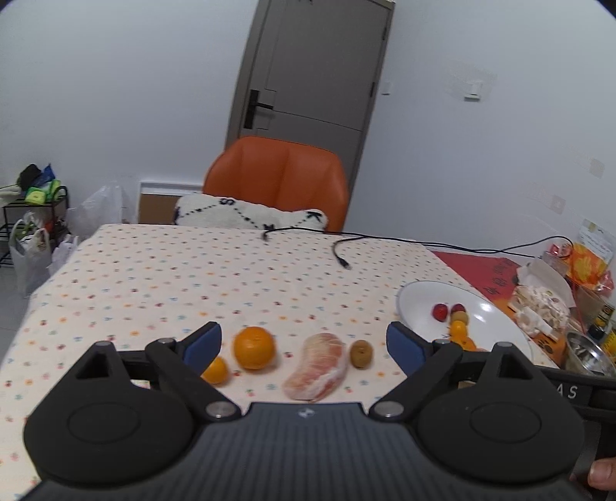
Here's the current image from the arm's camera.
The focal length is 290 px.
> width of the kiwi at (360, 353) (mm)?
23 mm.
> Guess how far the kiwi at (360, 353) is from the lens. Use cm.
26 cm.
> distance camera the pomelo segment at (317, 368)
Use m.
0.24 m.
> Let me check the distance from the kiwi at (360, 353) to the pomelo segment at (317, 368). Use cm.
5 cm.
